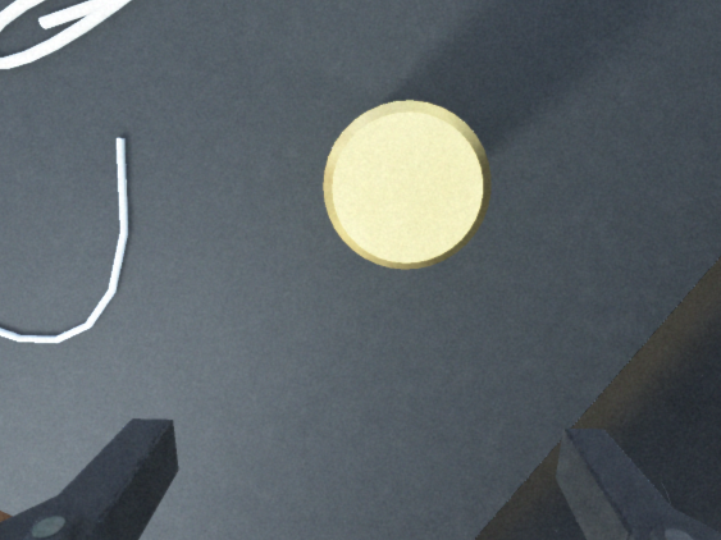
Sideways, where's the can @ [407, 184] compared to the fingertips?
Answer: 1.4 cm right
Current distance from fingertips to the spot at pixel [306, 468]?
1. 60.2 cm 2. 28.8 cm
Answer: 2. 28.8 cm
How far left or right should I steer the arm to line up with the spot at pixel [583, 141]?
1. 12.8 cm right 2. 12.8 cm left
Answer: 1. 12.8 cm right
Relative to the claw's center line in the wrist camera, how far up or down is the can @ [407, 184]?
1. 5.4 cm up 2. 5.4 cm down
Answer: 1. 5.4 cm up
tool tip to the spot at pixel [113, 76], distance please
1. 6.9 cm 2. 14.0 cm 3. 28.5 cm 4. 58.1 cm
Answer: 3. 28.5 cm
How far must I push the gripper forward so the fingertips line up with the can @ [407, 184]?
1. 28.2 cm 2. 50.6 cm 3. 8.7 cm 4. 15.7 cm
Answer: 3. 8.7 cm
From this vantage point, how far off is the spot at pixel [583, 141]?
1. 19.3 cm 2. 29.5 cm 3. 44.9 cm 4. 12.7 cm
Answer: 2. 29.5 cm
